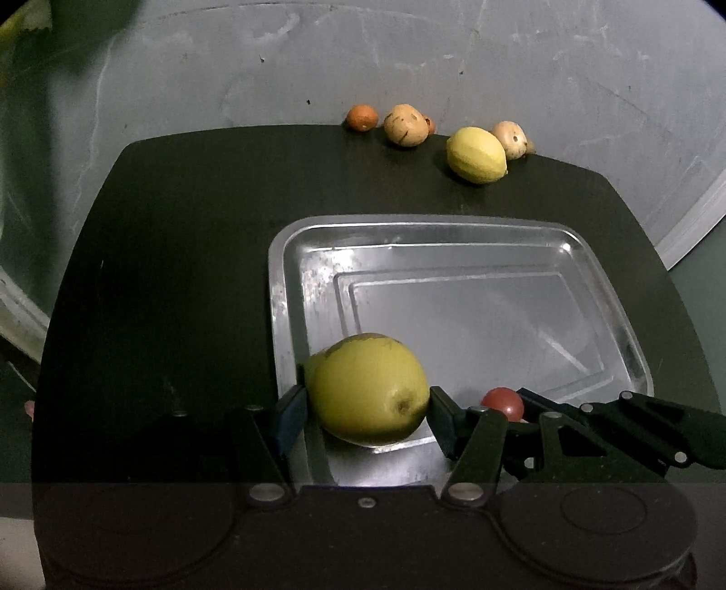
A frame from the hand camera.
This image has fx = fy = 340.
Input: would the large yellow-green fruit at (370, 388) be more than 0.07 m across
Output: no
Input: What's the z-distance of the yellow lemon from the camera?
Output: 0.284 m
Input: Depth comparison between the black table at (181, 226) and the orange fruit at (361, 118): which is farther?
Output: the orange fruit
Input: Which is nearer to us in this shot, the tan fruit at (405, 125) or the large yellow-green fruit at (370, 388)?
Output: the large yellow-green fruit
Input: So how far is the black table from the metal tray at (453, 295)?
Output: 0.213 m
